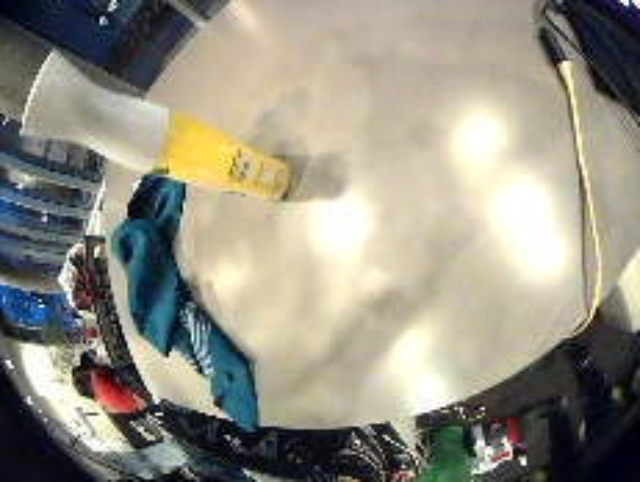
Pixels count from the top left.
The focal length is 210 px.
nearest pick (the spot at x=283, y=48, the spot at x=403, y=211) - the spot at x=403, y=211
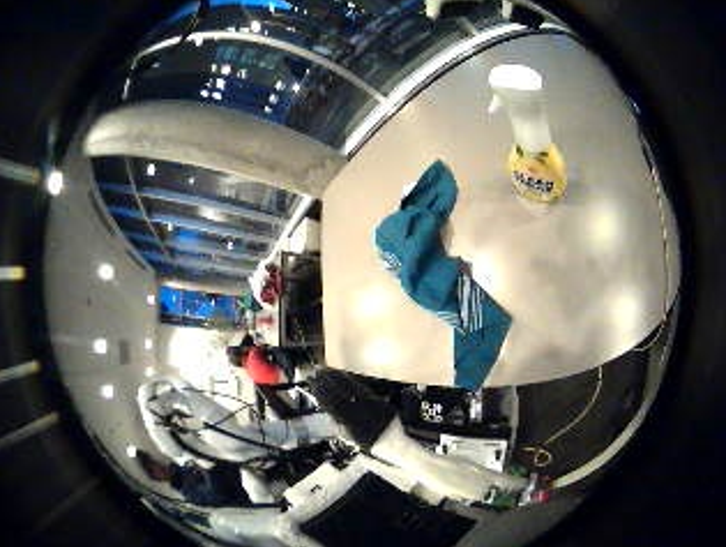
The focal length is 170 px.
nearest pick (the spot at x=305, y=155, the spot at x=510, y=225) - the spot at x=510, y=225
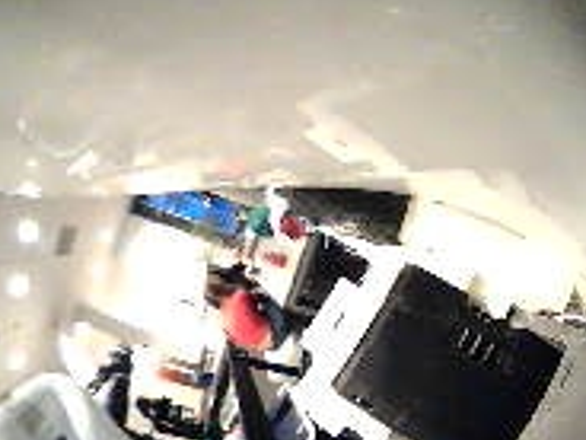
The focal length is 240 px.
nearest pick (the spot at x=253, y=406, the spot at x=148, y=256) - the spot at x=253, y=406
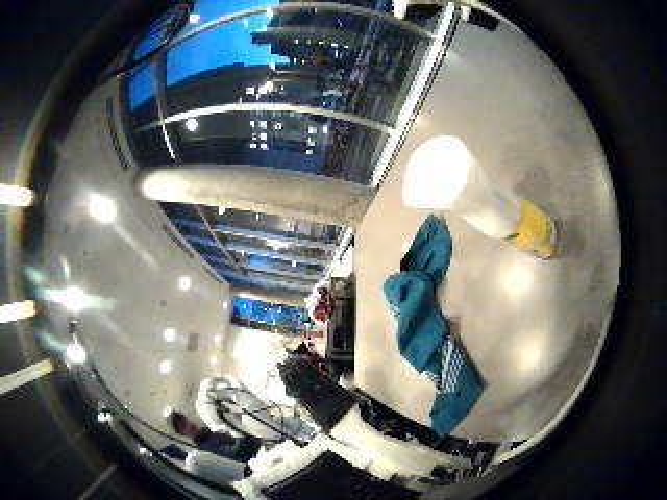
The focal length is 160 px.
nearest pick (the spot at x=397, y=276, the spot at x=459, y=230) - the spot at x=459, y=230
